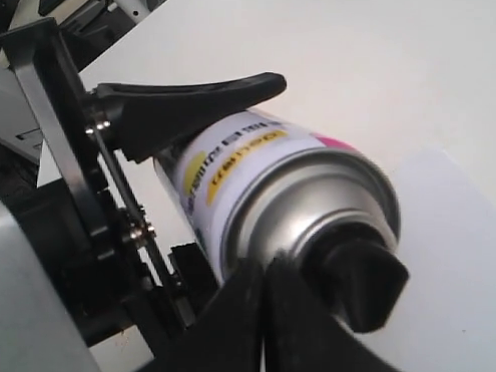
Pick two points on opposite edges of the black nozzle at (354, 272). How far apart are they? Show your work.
Real size: about 2.4 cm
Opposite edges: (324, 237), (389, 313)
Apparent size = sqrt((389 - 324)^2 + (313 - 237)^2) = 100 px
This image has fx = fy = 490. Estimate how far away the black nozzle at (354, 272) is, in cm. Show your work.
Depth = focal length * real size / apparent size = 490 * 2.4 / 100 = 11.8 cm
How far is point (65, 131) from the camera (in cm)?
18.1
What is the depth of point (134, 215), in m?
0.196
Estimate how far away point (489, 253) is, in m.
0.272
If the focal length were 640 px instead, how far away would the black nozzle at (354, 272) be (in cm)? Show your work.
Depth = focal length * real size / apparent size = 640 * 2.4 / 100 = 15.4 cm
